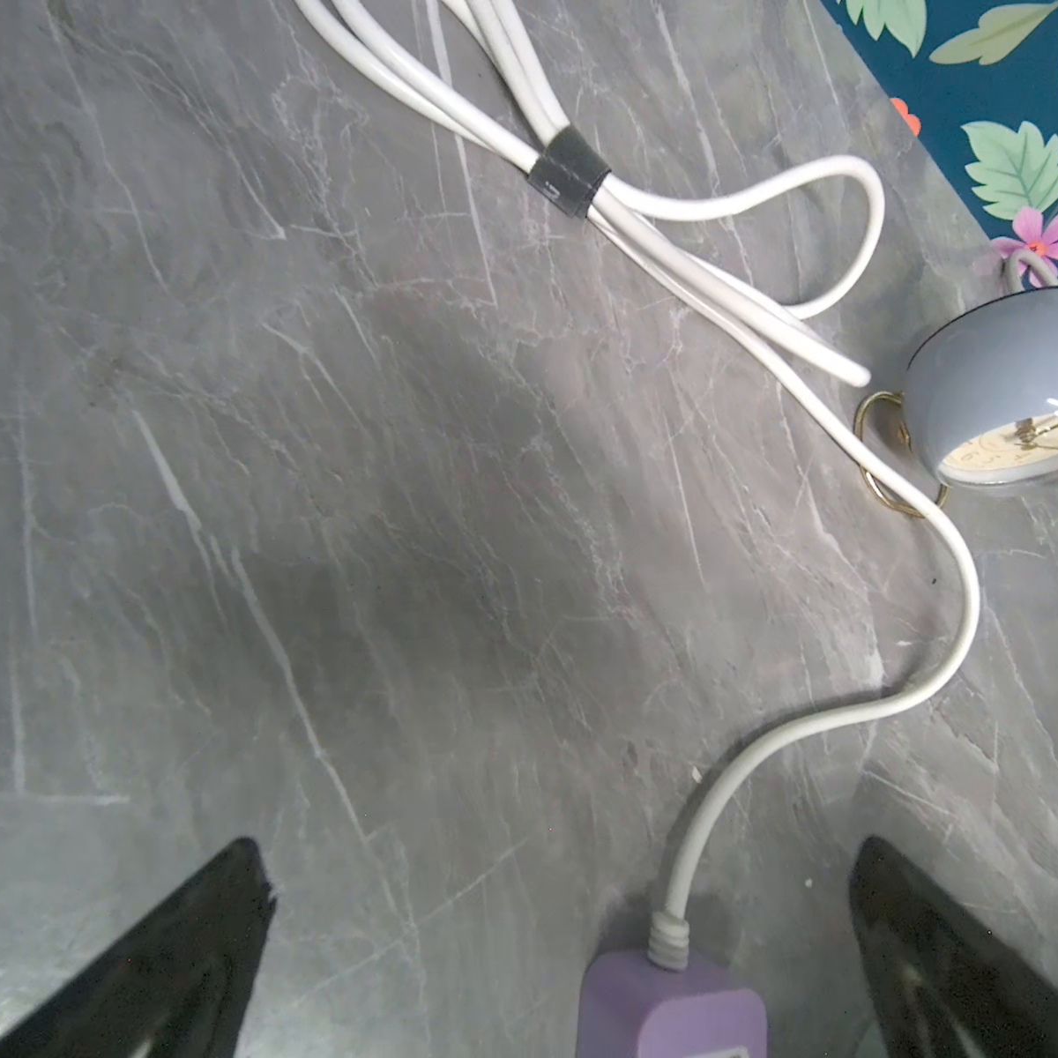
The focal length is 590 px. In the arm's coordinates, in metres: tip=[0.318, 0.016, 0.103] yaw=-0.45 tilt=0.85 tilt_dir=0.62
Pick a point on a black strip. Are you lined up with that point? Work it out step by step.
Black strip: pixel (571, 170)
Going straight down, the gripper lands at: (420, 793)
Gap right in the image ≈ 0.036 m
Gap up in the image ≈ 0.201 m
Image right, in the arm's axes = (cos(yaw), sin(yaw)) = (cos(-0.45), sin(-0.45)) = (0.900, -0.435)
Image up, in the arm's axes = (-sin(yaw), cos(yaw)) = (0.435, 0.900)
Move = gap right × image right + gap up × image up = 0.036 × (0.900, -0.435) + 0.201 × (0.435, 0.900) = (0.120, 0.165) m
Target = tip + move = (0.318, 0.016) + (0.120, 0.165) = (0.438, 0.181) m
Distance to move = √(0.120² + 0.165²) = 0.204 m
Lined up (within 0.02 m)? 0.204 ≥ 0.02, so no
